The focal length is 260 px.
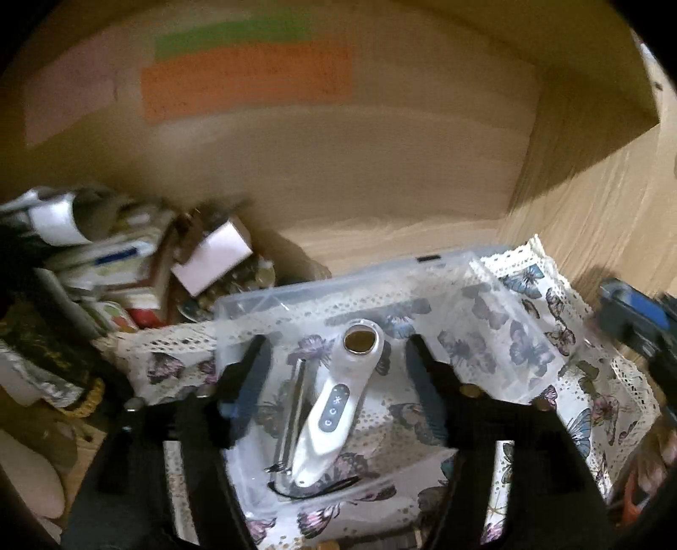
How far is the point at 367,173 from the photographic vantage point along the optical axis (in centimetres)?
28.4

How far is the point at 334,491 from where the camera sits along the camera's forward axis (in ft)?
0.474

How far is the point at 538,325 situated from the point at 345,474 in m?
0.304

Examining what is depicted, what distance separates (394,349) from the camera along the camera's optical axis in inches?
9.83

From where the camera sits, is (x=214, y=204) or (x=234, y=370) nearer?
(x=234, y=370)

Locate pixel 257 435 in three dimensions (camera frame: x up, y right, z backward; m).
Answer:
(-0.133, -0.067, -0.174)

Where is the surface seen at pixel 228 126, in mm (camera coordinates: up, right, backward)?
(139, -104, -202)

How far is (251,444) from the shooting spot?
0.167m

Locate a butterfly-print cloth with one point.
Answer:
[593,407]

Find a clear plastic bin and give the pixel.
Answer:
[484,274]

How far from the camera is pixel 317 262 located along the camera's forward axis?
34.6 cm

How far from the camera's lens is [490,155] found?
0.311 metres

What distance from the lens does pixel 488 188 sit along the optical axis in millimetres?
353

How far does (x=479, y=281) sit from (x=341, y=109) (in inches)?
11.27

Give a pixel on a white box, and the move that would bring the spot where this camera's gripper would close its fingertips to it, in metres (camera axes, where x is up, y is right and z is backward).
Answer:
[212, 259], offset (0.047, -0.109, -0.076)

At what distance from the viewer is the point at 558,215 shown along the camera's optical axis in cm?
29.0

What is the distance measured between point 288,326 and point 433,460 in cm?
18.9

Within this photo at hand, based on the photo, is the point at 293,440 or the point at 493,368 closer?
the point at 293,440

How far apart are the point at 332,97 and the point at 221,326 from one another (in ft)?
0.756

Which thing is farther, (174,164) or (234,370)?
(174,164)
